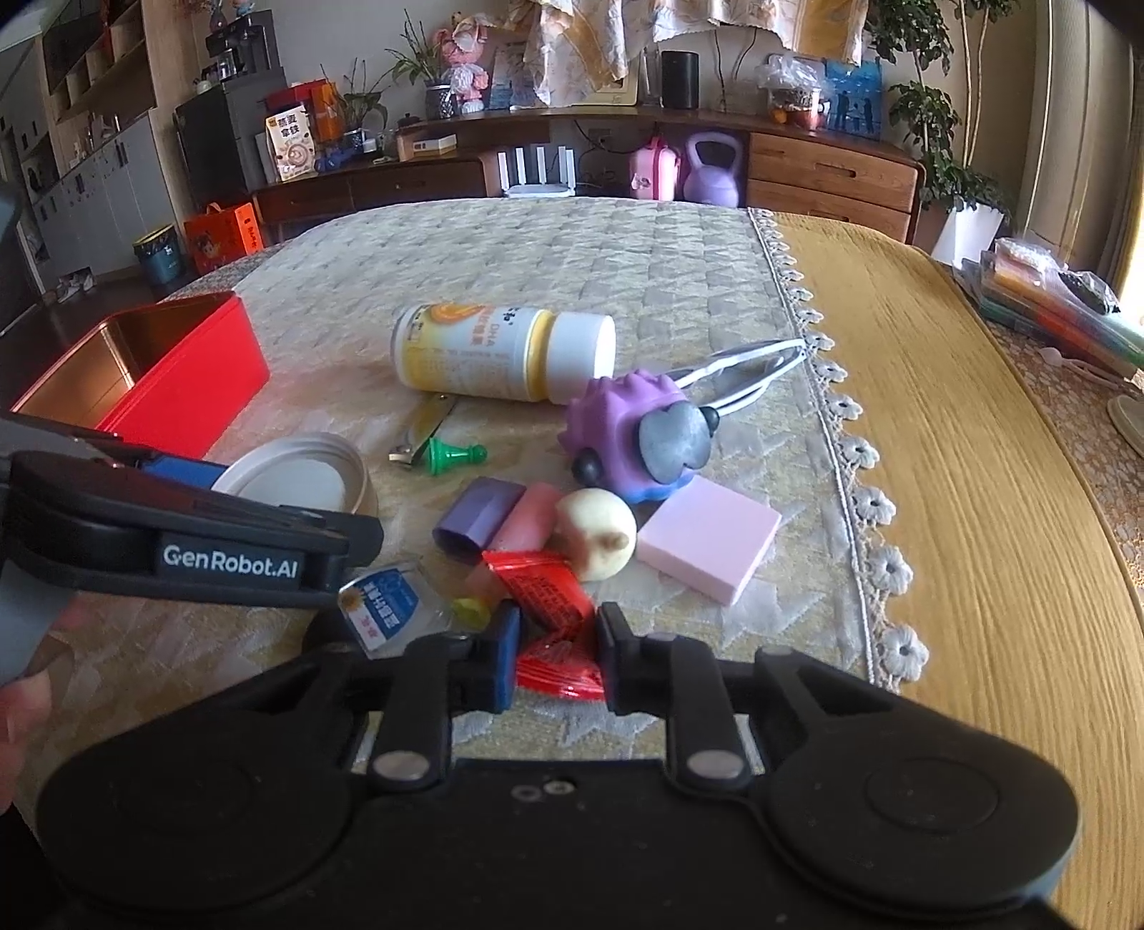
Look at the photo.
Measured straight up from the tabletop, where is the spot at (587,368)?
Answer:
0.031 meters.
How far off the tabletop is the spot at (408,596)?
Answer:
0.016 meters.
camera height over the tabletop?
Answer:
0.157 meters.
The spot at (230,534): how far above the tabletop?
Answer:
0.086 meters.
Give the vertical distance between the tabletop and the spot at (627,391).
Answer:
0.046 meters.
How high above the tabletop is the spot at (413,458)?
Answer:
0.000 meters.
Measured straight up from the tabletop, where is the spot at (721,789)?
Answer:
0.094 meters.
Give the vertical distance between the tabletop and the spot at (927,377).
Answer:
0.000 meters.
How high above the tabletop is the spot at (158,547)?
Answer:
0.093 meters.
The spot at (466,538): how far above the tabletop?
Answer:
0.015 meters.
